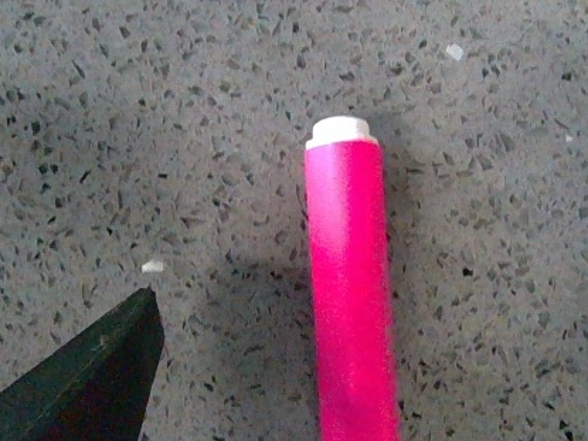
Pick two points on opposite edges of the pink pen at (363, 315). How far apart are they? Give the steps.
True size ≈ 1.4 cm
Edges: (315, 318), (390, 314)
Size in pixels = √((390 - 315)² + (318 - 314)²) = 75 px
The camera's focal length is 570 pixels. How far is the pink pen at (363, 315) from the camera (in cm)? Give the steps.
Depth = focal length · true size / size in pixels = 570 · 1.4 / 75 = 10.6 cm
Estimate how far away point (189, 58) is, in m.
0.125
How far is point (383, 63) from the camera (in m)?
0.129
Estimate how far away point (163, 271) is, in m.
0.117
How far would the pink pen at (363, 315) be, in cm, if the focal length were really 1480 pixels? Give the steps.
Depth = focal length · true size / size in pixels = 1480 · 1.4 / 75 = 27.6 cm
